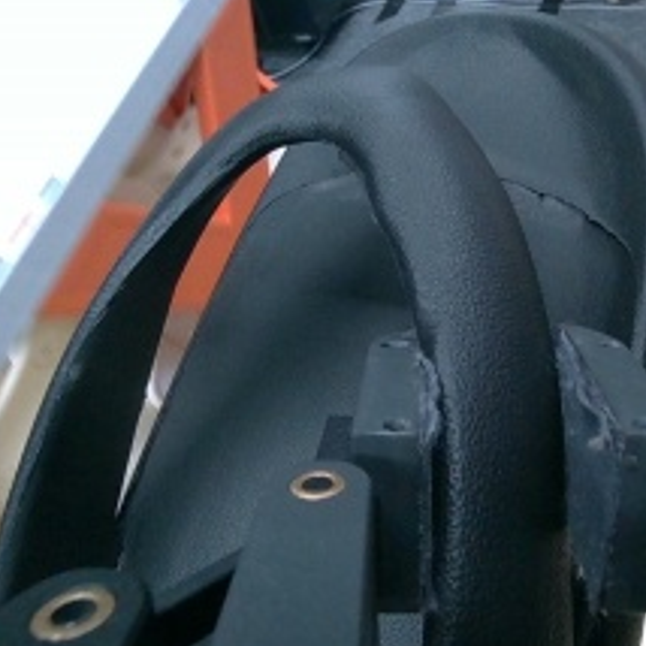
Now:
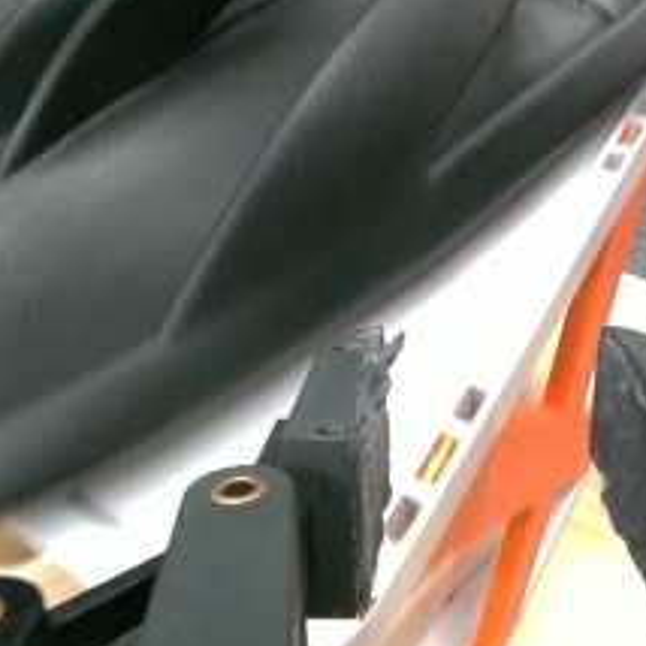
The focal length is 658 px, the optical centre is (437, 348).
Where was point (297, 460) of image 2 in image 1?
on the gripper
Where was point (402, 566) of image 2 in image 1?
out of view
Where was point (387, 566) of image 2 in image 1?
out of view
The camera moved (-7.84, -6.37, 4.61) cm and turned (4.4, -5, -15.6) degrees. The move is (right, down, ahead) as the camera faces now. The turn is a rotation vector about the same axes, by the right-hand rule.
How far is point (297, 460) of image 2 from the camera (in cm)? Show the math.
In image 1: it moves with the camera, so can't triangulate
Depth: about 7.3 cm
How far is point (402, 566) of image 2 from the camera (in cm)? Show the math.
In image 1: out of view, so can't triangulate
Depth: about 10.1 cm
